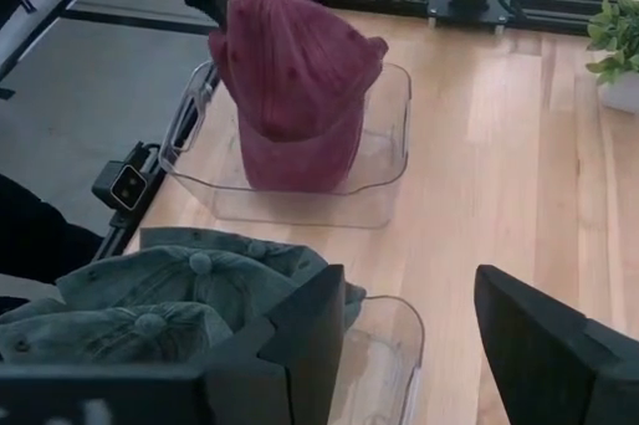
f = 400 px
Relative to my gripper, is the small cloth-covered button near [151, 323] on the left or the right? My answer: left.
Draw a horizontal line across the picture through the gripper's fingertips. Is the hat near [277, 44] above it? Yes.
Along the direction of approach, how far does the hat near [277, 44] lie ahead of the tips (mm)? 306 mm forward.
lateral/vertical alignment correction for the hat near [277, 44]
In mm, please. Needs 92 mm to the left and 79 mm up to point at the hat near [277, 44].
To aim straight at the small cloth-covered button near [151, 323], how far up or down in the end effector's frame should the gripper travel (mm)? Target offset 86 mm down.
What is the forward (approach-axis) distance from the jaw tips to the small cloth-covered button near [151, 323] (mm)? 106 mm ahead.
